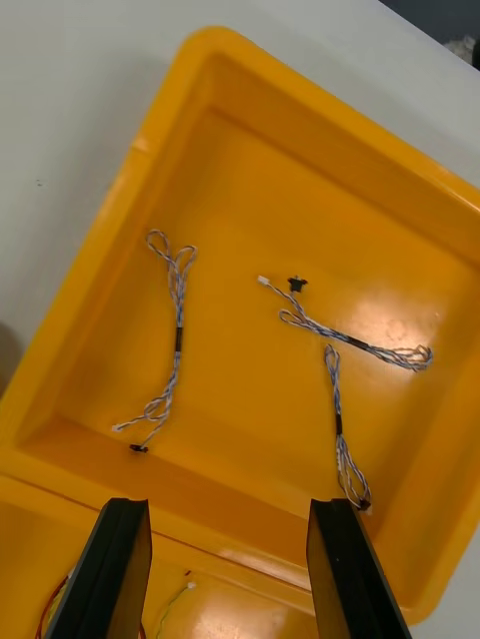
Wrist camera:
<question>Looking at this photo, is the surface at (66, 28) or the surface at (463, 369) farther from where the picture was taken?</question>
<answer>surface at (463, 369)</answer>
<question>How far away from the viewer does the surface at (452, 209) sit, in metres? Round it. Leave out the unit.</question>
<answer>0.29</answer>
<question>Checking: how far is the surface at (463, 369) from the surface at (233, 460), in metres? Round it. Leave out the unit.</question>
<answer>0.22</answer>
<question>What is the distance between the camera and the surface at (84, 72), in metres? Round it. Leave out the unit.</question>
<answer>0.29</answer>
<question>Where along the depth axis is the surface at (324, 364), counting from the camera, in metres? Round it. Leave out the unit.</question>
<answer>0.33</answer>
